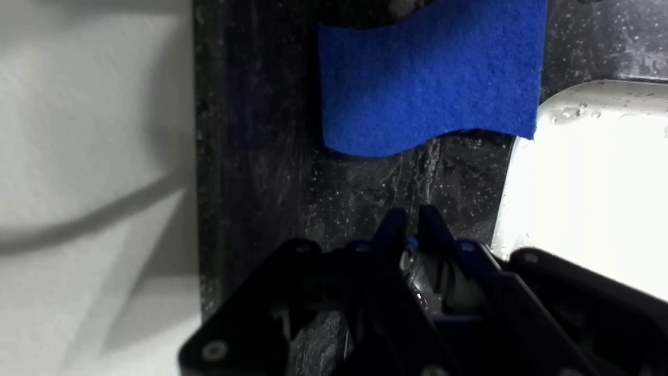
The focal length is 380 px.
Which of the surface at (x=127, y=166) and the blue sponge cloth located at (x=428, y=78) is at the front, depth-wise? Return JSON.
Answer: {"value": "surface at (x=127, y=166)"}
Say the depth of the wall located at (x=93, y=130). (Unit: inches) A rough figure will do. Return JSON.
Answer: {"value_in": 4}
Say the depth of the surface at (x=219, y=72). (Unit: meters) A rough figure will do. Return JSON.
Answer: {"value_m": 0.14}
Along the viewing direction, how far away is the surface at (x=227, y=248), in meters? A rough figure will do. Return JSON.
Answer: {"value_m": 0.17}
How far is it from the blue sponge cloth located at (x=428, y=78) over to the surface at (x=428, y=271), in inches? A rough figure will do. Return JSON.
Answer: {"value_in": 4}
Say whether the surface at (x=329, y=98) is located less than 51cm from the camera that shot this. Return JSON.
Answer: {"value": true}
